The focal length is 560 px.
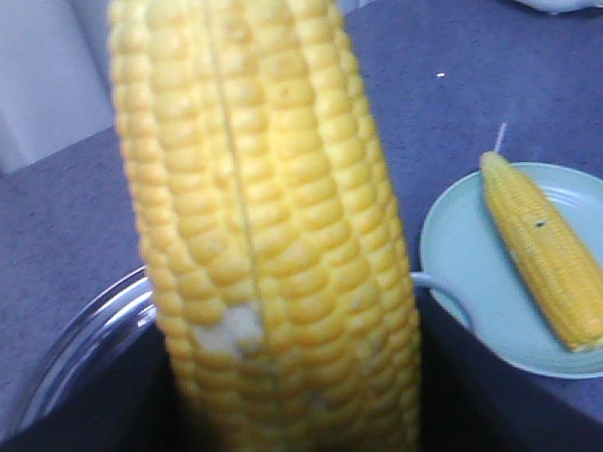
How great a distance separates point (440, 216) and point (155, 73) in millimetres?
431

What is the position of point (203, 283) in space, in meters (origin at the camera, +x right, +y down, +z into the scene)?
(-0.015, 0.009, 0.088)

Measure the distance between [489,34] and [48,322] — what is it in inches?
21.97

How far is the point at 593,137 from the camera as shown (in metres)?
0.56

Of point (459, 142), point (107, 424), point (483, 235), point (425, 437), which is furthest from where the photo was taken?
point (459, 142)

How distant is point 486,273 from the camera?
0.47 meters

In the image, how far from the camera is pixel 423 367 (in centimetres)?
10.6

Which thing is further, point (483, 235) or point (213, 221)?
point (483, 235)

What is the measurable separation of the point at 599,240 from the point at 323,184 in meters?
0.46

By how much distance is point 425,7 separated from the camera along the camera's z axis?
70.0 centimetres

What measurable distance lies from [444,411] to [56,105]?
0.56m

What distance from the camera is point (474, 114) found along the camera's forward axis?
0.59m

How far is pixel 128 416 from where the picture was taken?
0.08 metres

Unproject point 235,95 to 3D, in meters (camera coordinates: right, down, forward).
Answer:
(-0.010, -0.019, 0.082)

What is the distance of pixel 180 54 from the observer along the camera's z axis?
0.08 m

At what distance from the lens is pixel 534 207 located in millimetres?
453

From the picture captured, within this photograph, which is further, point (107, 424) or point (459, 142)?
point (459, 142)

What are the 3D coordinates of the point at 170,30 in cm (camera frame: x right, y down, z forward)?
(-1.9, -2.9, 8.1)

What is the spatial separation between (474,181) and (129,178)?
45.4 cm

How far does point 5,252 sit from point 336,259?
521 millimetres

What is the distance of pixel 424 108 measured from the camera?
59.8 centimetres

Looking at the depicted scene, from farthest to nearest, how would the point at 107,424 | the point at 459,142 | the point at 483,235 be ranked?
the point at 459,142 > the point at 483,235 > the point at 107,424

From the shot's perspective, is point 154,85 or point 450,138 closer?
point 154,85
